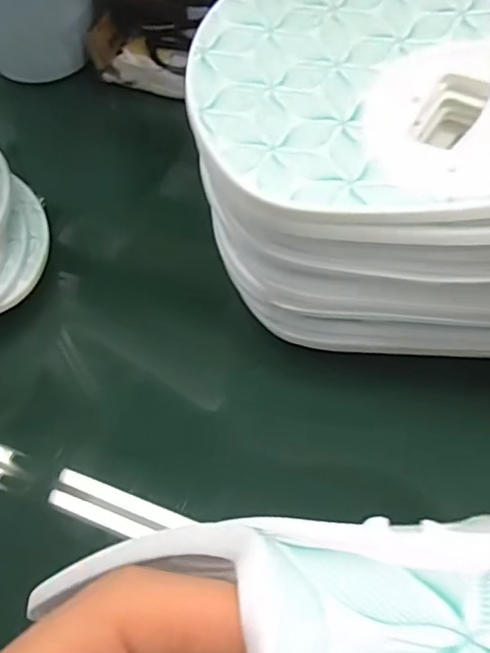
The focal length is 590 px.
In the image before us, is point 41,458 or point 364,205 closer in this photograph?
point 364,205

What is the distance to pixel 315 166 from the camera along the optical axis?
10.07 inches

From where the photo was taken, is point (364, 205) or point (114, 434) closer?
point (364, 205)

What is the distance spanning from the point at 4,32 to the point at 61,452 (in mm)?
841

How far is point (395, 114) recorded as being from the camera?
0.27 m

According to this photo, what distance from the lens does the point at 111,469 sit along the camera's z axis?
1.20 metres

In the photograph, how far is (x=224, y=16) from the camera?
28.8 cm

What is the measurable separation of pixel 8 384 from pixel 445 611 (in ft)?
1.42

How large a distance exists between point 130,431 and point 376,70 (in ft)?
3.30

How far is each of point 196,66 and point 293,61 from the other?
0.153 feet

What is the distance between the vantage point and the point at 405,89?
28.0cm

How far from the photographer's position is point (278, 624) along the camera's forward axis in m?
0.09

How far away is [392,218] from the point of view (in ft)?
0.81

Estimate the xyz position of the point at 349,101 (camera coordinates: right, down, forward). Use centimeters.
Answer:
(4.8, -10.3, 27.6)

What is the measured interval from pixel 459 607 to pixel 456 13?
0.29m

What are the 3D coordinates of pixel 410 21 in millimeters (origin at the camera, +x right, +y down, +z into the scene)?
(82, -151, 299)

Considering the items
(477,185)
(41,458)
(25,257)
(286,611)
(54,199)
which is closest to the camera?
(286,611)

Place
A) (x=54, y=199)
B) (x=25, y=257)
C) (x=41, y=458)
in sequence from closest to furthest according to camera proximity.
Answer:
(x=25, y=257) → (x=54, y=199) → (x=41, y=458)

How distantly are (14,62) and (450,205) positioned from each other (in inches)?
17.79

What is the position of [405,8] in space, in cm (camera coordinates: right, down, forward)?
(8.0, -16.0, 30.3)

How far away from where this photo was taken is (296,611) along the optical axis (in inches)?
3.72

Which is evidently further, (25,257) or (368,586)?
(25,257)

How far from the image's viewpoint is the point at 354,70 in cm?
28.5
